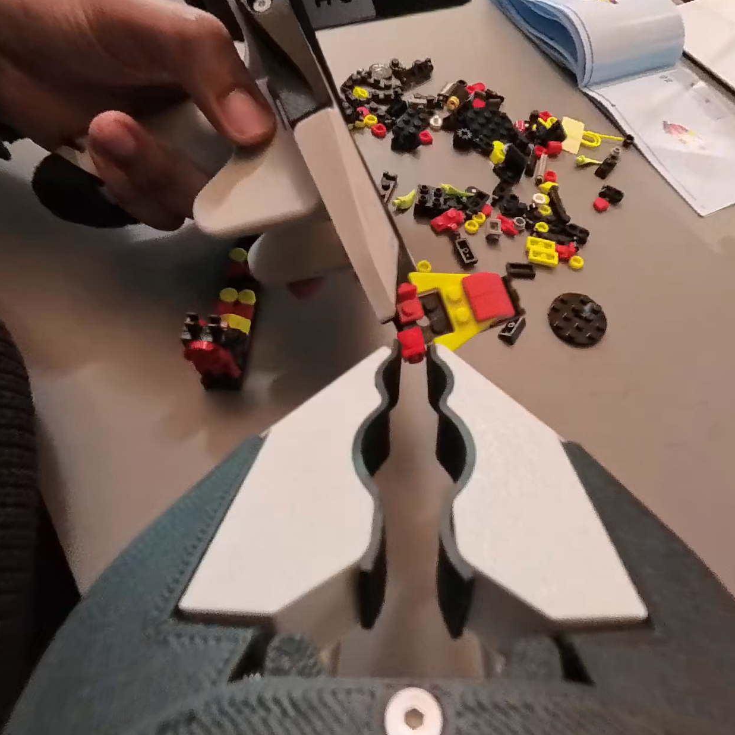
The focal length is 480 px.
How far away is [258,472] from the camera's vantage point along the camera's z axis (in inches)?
3.47

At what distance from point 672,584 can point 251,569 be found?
0.198 feet

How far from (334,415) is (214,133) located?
14.3cm

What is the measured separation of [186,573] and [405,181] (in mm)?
264

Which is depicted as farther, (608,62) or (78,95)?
(608,62)

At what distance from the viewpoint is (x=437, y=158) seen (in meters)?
0.30

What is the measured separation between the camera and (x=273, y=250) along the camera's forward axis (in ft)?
0.65

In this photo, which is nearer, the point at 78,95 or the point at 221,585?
the point at 221,585

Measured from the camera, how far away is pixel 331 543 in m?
0.07

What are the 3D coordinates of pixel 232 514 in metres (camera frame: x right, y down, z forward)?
(-0.022, 0.024, 0.080)

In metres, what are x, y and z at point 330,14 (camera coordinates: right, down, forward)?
(-0.015, -0.156, 0.224)

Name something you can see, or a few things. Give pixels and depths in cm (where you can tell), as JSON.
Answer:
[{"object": "black round plate", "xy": [577, 320], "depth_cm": 24.5}, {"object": "assembly", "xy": [457, 306], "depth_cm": 15.8}, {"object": "instruction booklet", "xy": [649, 66], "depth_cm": 35.7}, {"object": "small red brick", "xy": [411, 346]}]

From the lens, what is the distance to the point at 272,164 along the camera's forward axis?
0.17 meters

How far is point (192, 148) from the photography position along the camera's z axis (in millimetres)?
193

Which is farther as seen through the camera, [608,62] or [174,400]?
[608,62]

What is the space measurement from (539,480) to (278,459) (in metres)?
0.05

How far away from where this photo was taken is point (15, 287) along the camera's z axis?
0.785 feet

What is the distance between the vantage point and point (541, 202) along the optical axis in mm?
279
